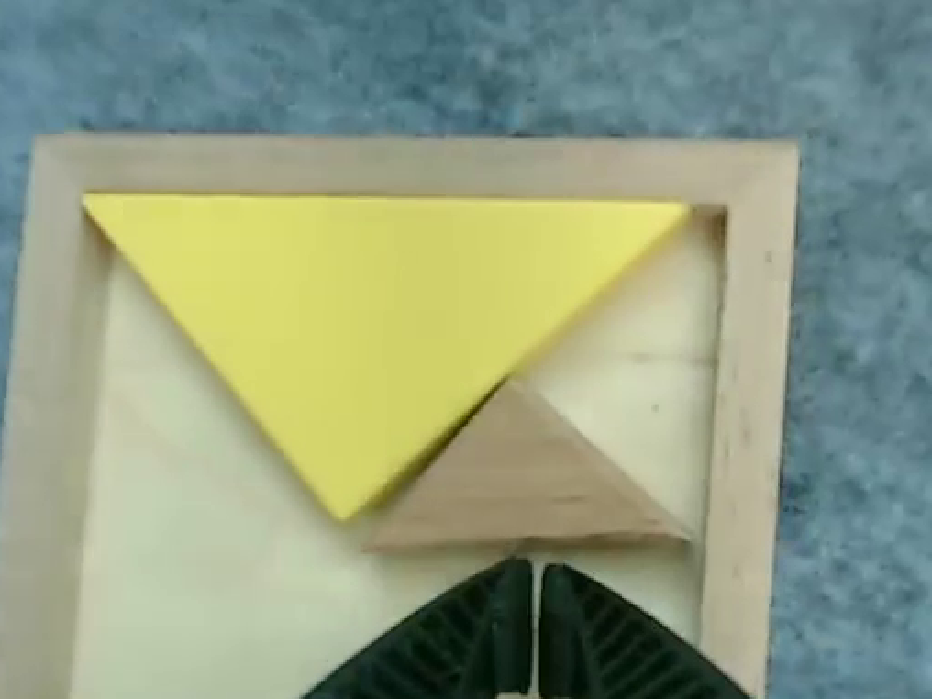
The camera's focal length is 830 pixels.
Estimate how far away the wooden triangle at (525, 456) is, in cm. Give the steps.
Real span ≈ 2.3 cm
Opposite edges: (524, 387), (528, 541)
Span in the image = sqrt((528 - 524)^2 + (541 - 387)^2) = 154 px
Depth = focal length * real span / span in the image = 830 * 2.3 / 154 = 12.4 cm
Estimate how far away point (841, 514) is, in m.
0.121
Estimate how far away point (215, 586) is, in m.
0.132
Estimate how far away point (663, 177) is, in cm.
11.9
